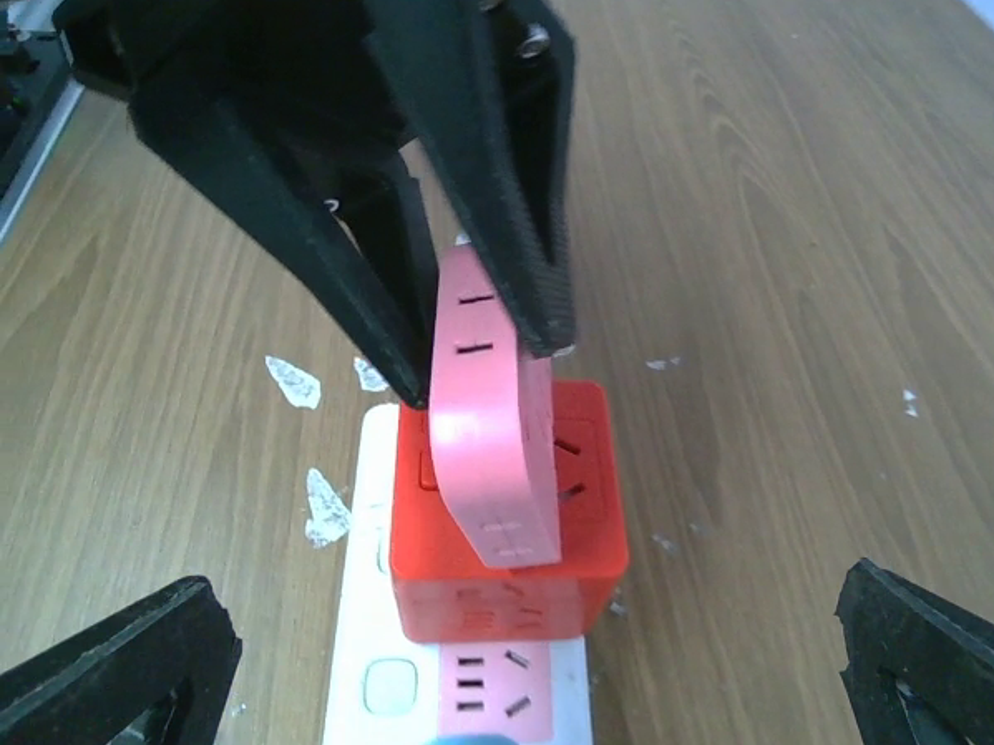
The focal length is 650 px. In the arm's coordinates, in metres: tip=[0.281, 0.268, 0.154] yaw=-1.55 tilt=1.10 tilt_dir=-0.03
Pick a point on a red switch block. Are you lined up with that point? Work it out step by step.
Red switch block: pixel (452, 598)
Where the gripper would land if lowered straight down: (499, 738)
Gap right in the image ~ -0.015 m
Gap up in the image ~ 0.025 m
Image right, in the arm's axes = (cos(yaw), sin(yaw)) = (cos(-1.55), sin(-1.55)) = (0.021, -1.000)
Image up, in the arm's axes = (-sin(yaw), cos(yaw)) = (1.000, 0.021)
Move = gap right * image right + gap up * image up = -0.015 * (0.021, -1.000) + 0.025 * (1.000, 0.021) = (0.025, 0.016) m
New position = tip + move = (0.281, 0.268) + (0.025, 0.016) = (0.306, 0.284) m
Length of the move = sqrt(0.025**2 + 0.016**2) = 0.030 m
Lined up (within 0.02 m)? 0.030 >= 0.02, so no
